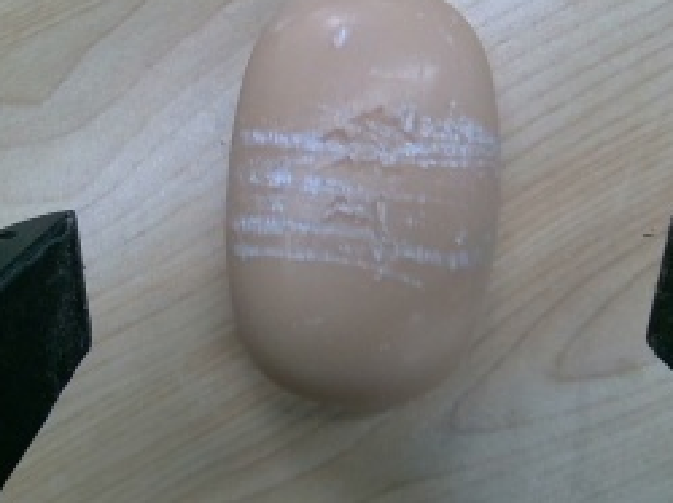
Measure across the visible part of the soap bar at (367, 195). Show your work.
Real size ~ 5.5 cm
Edge pixels: (230, 195), (496, 195)
Size in the image = 496 - 230 = 266 px
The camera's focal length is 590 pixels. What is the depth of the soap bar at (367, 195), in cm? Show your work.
Distance from the camera = focal length * real size / size in the image = 590 * 5.5 / 266 = 12.2 cm
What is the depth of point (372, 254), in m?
0.12
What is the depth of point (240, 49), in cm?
14.5
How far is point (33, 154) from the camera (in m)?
0.14
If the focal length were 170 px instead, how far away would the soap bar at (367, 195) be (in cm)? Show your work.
Distance from the camera = focal length * real size / size in the image = 170 * 5.5 / 266 = 3.5 cm
